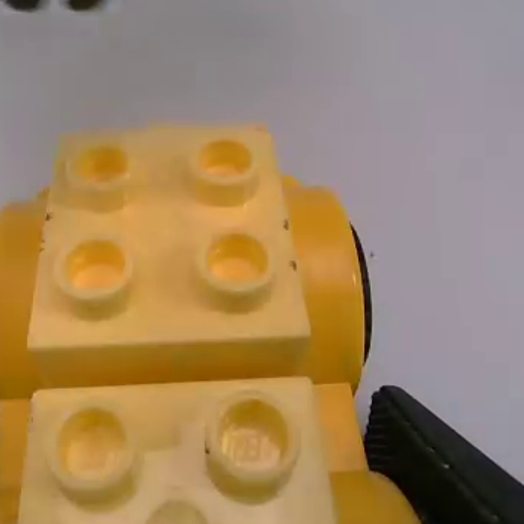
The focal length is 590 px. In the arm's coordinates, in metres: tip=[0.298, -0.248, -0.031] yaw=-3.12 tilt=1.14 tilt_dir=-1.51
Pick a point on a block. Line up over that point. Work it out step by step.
Block: at (193, 473)
Going straight down, the gripper lands at: (187, 425)
Gap right in the picture ≈ 0.004 m
Gap up in the picture ≈ -0.015 m
Picture right, in the arm's axes = (cos(yaw), sin(yaw)) = (cos(-3.12), sin(-3.12)) = (-1.000, -0.022)
Picture up, in the arm's axes = (-sin(yaw), cos(yaw)) = (0.022, -1.000)
Move = gap right × picture right + gap up × picture up = 0.004 × (-1.000, -0.022) + (-0.015) × (0.022, -1.000) = (-0.004, 0.015) m
New position = tip + move = (0.298, -0.248) + (-0.004, 0.015) = (0.294, -0.233) m
Length of the move = √((-0.004)² + 0.015²) = 0.016 m
Already lined up (within 0.02 m)? 0.016 < 0.02, so yes
